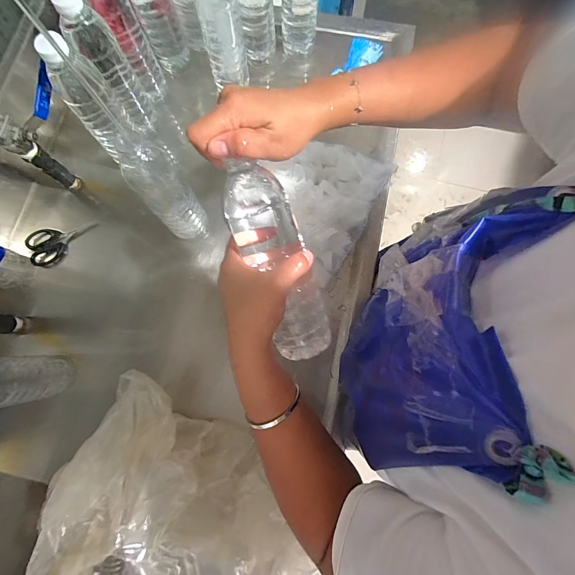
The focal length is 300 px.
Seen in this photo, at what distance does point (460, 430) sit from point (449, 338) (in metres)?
0.052

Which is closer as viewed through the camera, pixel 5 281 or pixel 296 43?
pixel 5 281

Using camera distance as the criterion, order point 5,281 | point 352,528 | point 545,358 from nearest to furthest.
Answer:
point 545,358, point 352,528, point 5,281

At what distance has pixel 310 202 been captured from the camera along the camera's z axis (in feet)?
1.488

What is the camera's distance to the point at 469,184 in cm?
145.1

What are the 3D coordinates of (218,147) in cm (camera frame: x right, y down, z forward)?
(-5.6, -11.3, 24.6)

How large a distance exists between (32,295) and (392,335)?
1.822ft

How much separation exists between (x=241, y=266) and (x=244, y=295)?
0.091 ft

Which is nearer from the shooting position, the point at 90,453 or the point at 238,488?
the point at 90,453

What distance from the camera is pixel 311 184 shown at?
18.23 inches

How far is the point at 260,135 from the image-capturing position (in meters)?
0.249

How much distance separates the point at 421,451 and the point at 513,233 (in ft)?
0.501

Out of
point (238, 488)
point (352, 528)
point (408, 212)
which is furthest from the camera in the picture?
point (408, 212)

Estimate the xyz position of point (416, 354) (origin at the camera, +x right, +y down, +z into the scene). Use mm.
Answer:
(93, 49, 221)

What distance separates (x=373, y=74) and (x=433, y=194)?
139.4cm

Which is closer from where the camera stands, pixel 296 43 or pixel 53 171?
pixel 53 171

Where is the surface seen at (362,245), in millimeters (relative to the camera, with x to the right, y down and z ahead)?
(123, -70, 502)

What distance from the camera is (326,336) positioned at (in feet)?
1.060

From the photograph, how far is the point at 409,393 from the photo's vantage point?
21.2 centimetres

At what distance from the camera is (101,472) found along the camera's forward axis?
0.367 metres

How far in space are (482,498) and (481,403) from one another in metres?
0.046

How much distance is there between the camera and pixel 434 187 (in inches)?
58.21

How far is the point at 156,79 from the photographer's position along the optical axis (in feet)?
1.762
